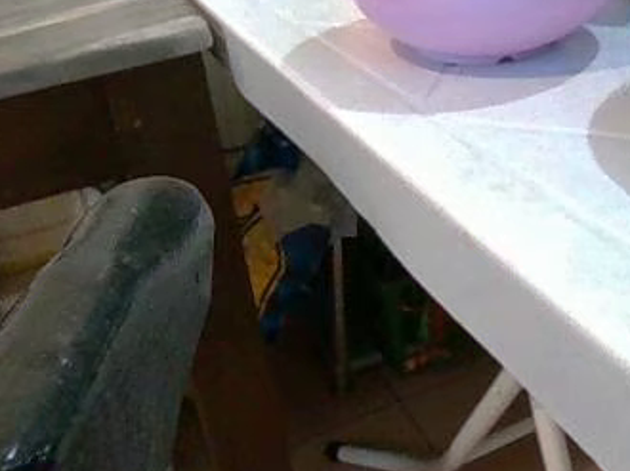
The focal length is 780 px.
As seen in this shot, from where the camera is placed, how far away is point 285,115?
38.5 centimetres

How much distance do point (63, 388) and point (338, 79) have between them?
0.31 m

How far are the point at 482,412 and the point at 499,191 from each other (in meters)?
0.55

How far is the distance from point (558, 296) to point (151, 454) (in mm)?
140

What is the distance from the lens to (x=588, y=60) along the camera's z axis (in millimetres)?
332

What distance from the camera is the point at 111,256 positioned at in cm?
7.8

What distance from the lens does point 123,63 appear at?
45.8 centimetres

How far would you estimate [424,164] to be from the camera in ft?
0.89

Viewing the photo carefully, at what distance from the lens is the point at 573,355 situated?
0.19 meters

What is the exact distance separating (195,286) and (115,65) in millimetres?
390

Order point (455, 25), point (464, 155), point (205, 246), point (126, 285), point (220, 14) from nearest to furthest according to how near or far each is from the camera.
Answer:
1. point (126, 285)
2. point (205, 246)
3. point (464, 155)
4. point (455, 25)
5. point (220, 14)

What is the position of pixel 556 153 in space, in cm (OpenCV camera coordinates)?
(8.4, -2.9, 26.4)

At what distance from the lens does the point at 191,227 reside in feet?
0.30

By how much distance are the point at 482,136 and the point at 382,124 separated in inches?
1.65

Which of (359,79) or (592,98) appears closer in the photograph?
(592,98)

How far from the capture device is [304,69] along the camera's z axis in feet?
1.22

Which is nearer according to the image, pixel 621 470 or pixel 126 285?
pixel 126 285

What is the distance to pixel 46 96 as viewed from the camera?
0.47 m

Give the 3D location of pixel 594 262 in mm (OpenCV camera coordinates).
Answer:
(76, 7, 207)

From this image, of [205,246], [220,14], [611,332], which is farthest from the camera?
[220,14]

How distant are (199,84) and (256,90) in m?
0.08

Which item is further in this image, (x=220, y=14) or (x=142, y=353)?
(x=220, y=14)

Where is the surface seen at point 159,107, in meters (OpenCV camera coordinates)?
(-0.096, -0.081, 0.495)
